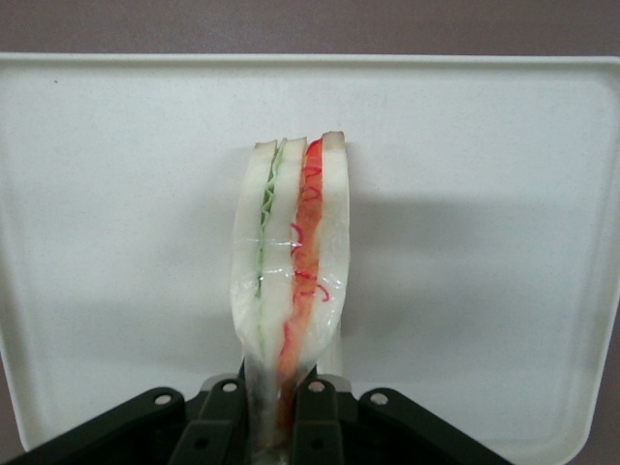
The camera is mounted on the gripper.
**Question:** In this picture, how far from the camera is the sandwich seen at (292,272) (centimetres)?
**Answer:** It's roughly 13.5 centimetres from the lens.

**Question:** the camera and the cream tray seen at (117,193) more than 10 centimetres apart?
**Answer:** yes

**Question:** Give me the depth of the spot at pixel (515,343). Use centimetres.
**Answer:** Somewhere near 24.3 centimetres.

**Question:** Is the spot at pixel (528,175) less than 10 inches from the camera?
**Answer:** yes

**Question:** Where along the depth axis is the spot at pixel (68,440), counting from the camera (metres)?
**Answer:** 0.093 metres.

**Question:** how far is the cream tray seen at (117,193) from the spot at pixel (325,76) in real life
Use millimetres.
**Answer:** 136 millimetres or so.

